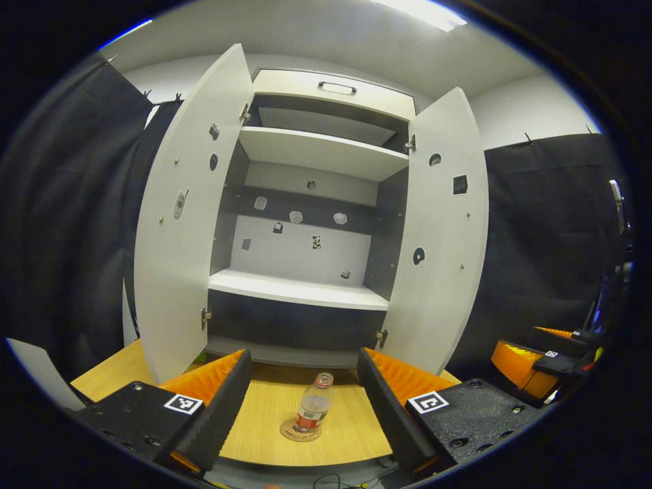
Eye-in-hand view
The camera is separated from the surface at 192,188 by 0.299 metres.
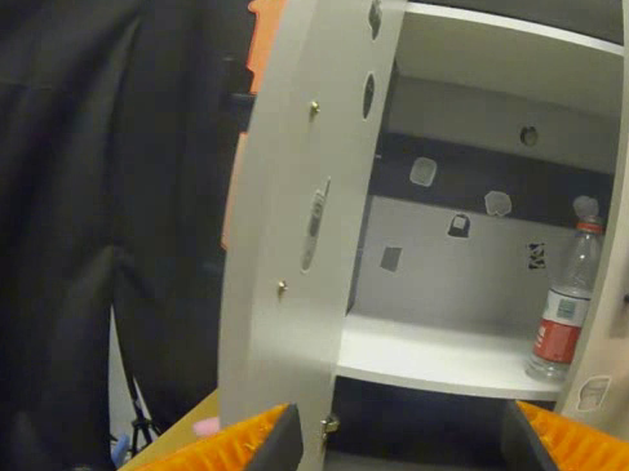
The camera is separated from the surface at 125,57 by 0.837 metres.
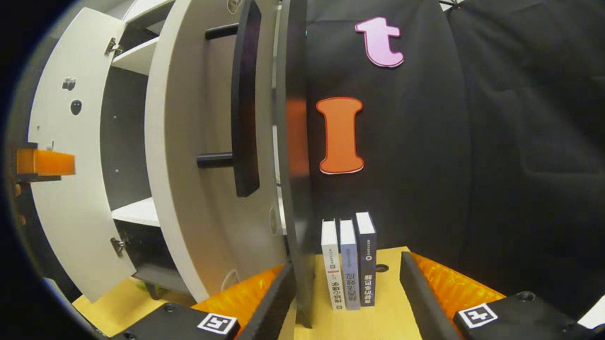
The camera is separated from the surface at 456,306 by 0.064 metres.
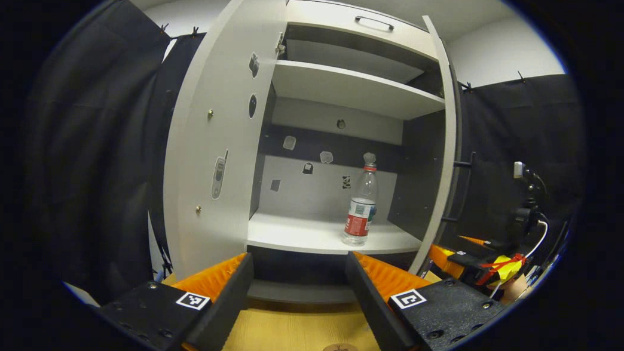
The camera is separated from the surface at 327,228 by 0.539 metres.
